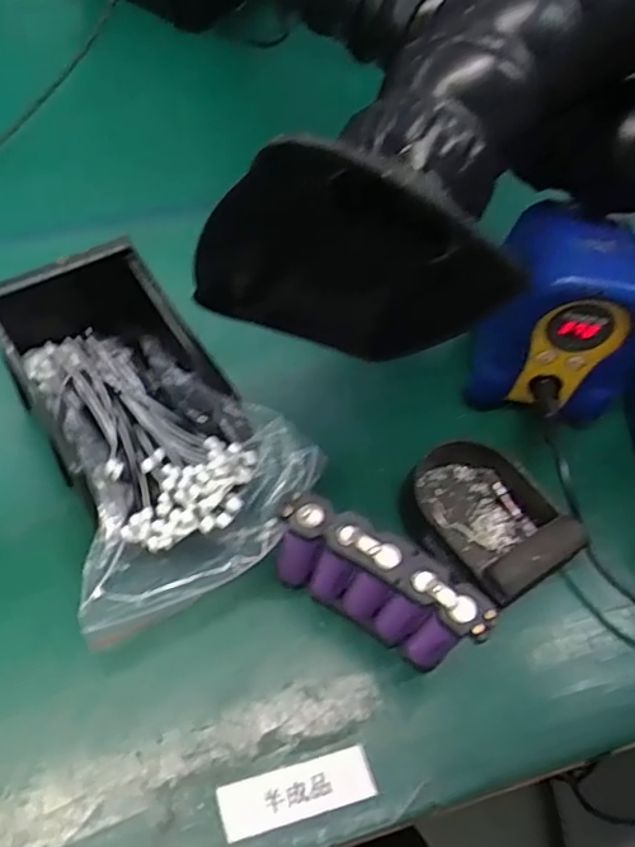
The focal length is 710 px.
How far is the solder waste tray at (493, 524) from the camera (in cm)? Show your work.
Endpoints: (420, 459), (548, 576)
True span ~ 10.7 cm
Span in the image = sqrt((548 - 420)**2 + (576 - 459)**2) = 173 px
Distance from the camera = focal length * true span / span in the image = 710 * 10.7 / 173 = 43.9 cm
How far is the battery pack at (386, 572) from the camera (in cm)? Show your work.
Endpoints: (283, 516), (481, 642)
True span ~ 12.7 cm
Span in the image = sqrt((481 - 283)**2 + (642 - 516)**2) = 235 px
Distance from the camera = focal length * true span / span in the image = 710 * 12.7 / 235 = 38.4 cm
